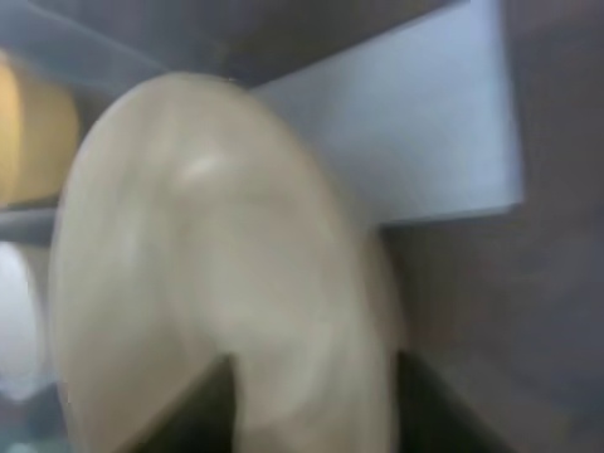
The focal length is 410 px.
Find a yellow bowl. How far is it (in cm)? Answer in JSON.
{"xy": [23, 125], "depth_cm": 28.2}
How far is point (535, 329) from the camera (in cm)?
13.3
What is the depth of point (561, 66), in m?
0.126
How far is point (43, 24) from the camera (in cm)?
35.0
